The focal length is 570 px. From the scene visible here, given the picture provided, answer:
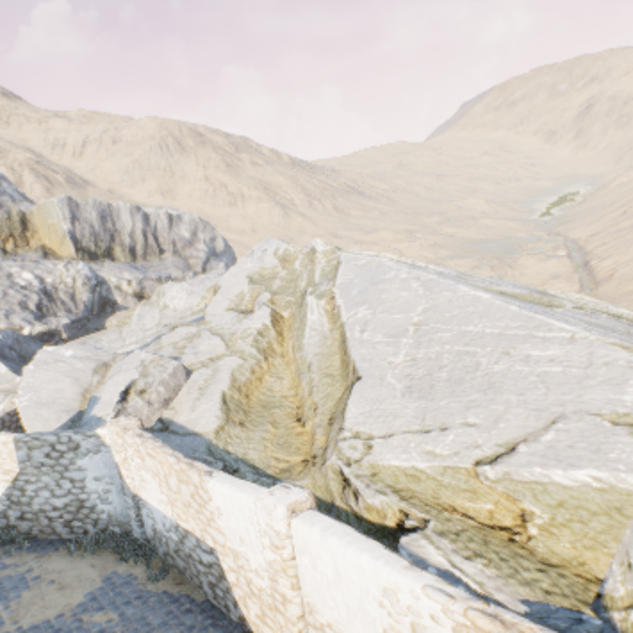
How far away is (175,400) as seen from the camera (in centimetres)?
1562

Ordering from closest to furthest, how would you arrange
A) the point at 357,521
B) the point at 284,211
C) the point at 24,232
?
1. the point at 357,521
2. the point at 24,232
3. the point at 284,211

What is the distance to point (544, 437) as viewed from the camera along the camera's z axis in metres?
8.79

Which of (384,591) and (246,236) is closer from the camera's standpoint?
(384,591)

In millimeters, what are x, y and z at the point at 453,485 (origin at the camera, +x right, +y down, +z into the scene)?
(2145, 2719, 8944)

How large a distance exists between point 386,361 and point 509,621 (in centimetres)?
755

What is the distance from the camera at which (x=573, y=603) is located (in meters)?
6.81

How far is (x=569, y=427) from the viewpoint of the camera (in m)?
8.76

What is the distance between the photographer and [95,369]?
17782mm

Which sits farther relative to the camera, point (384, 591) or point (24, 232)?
point (24, 232)

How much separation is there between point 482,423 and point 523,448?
0.96 m

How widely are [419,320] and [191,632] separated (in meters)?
8.20

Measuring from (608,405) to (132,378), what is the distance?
11.2 m

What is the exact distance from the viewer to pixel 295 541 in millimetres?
7613

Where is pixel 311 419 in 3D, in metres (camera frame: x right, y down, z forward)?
(-0.16, 2.53, 13.48)

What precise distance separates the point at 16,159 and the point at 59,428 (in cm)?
6726

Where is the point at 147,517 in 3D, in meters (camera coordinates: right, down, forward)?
(-4.02, 4.77, 12.61)

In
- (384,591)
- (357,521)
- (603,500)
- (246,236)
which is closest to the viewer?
(384,591)

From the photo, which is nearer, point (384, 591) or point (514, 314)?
point (384, 591)

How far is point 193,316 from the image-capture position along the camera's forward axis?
23.2 m

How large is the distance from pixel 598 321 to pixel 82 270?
25142mm

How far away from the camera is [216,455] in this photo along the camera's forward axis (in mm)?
12506

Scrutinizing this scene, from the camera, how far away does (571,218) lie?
3091 inches
